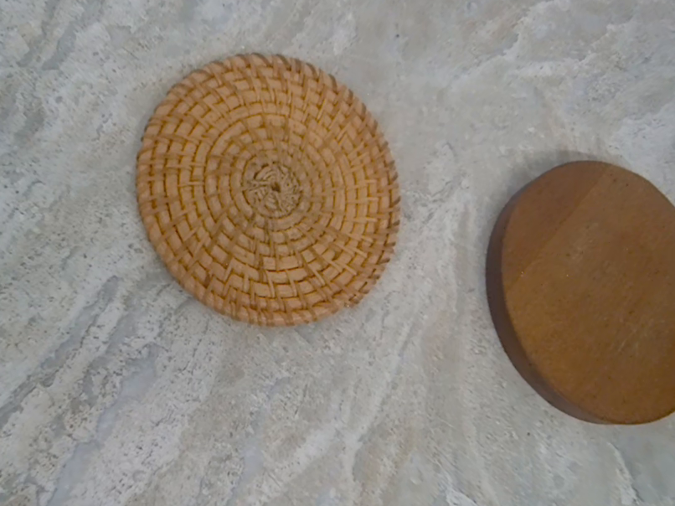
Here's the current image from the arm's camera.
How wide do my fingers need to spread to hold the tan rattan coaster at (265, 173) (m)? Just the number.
0.105
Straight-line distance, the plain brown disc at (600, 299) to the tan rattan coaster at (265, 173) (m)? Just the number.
0.152
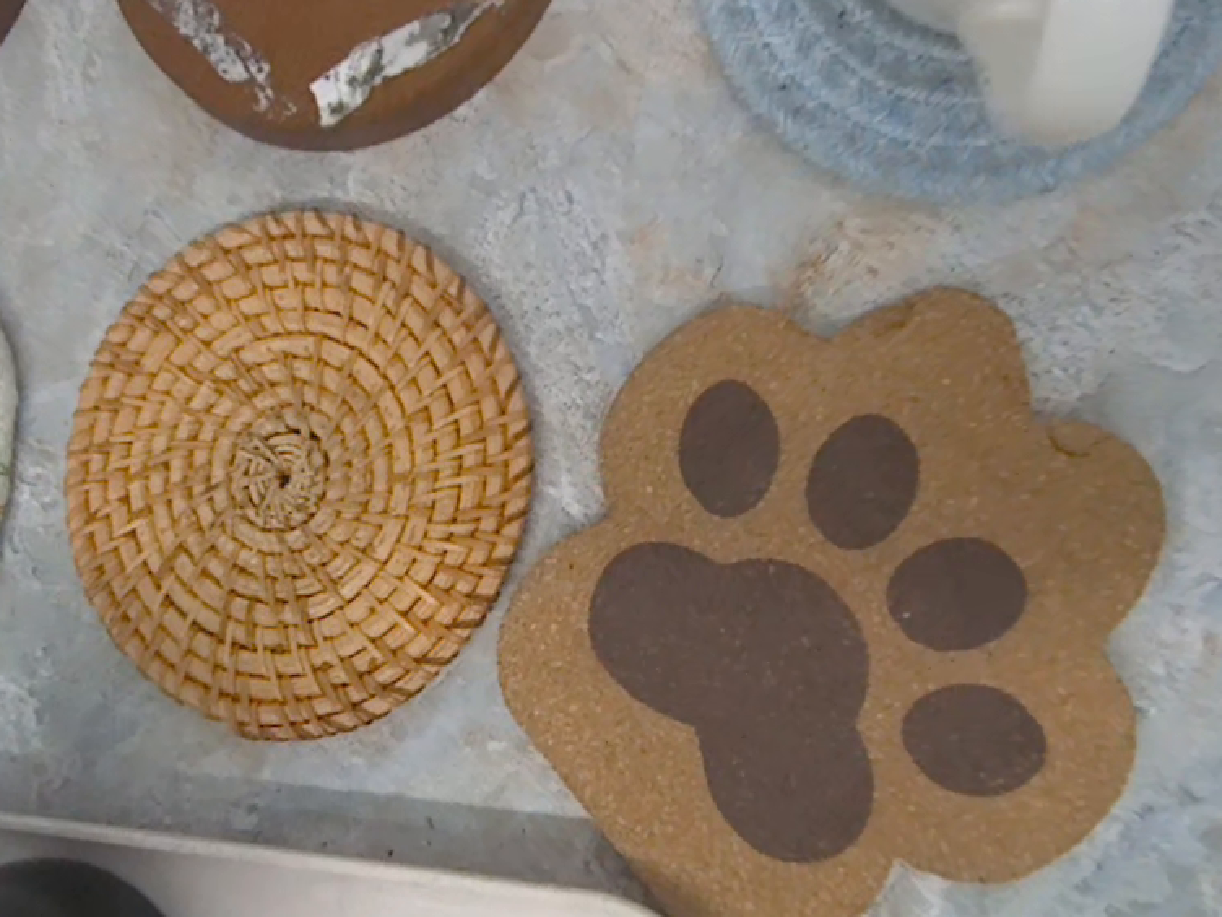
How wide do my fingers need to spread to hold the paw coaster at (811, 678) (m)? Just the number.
0.115
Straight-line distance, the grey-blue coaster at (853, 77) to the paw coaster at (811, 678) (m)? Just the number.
0.111
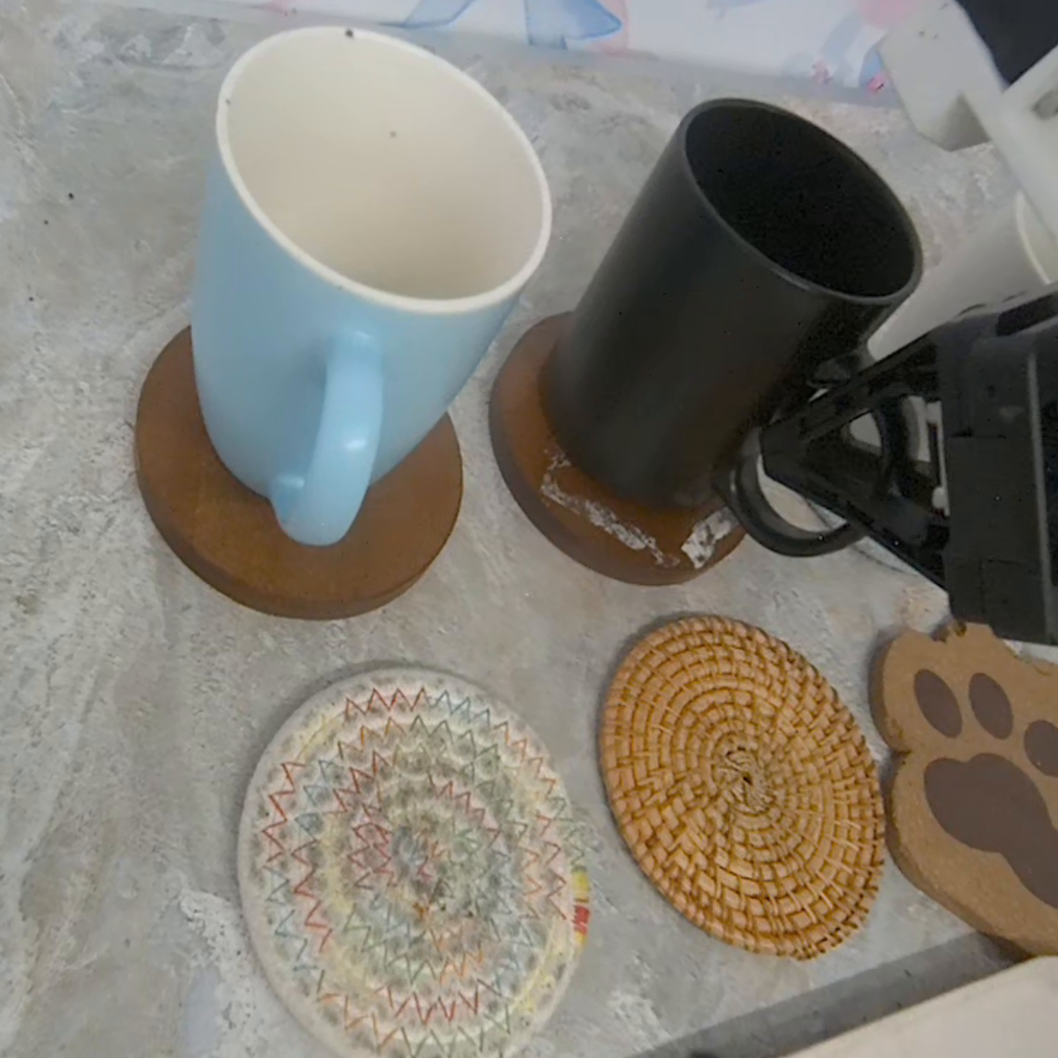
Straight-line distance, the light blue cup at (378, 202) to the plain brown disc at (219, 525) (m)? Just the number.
0.099
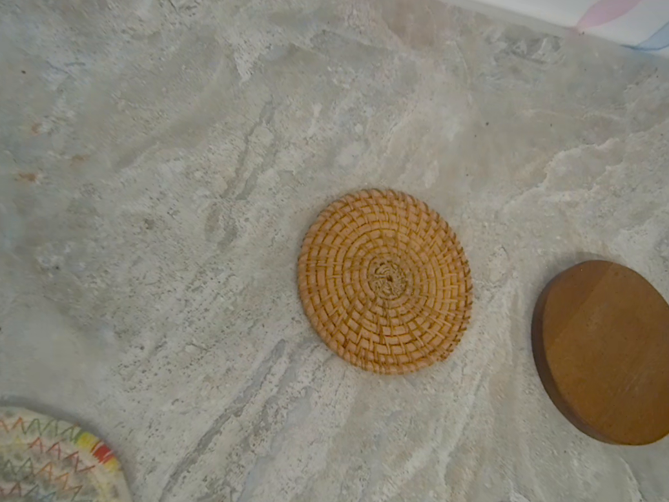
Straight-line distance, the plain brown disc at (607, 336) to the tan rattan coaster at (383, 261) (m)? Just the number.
0.150
